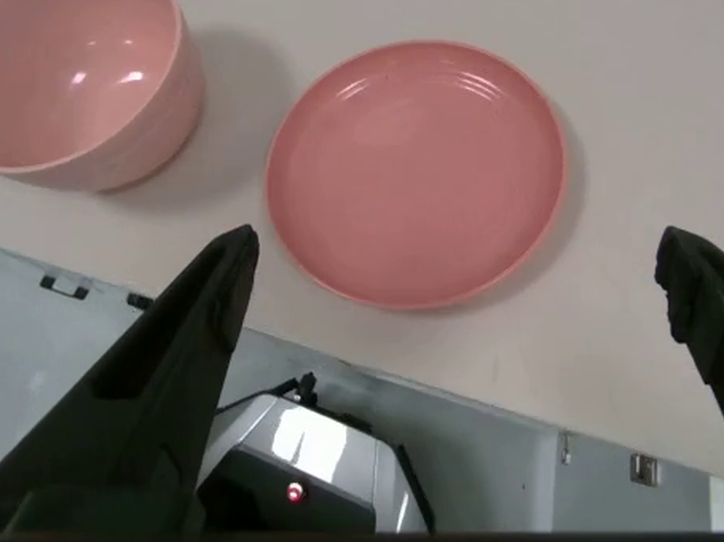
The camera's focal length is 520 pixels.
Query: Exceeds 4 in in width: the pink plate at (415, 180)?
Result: yep
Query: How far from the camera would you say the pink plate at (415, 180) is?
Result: 31.3 cm
